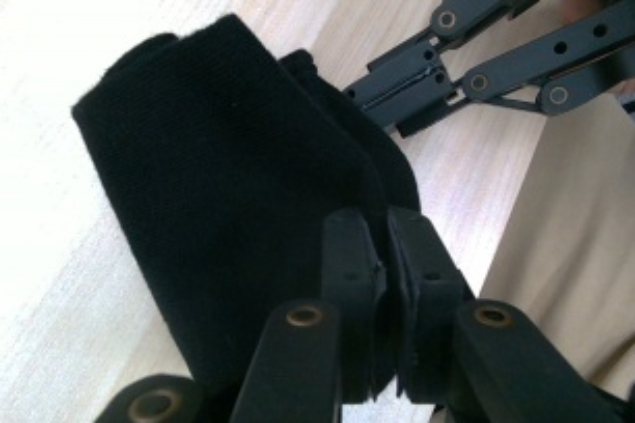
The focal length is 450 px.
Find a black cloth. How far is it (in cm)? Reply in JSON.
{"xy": [237, 148], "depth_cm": 11.3}
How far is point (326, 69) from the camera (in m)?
0.166
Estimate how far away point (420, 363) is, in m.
0.078
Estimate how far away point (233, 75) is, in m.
0.105
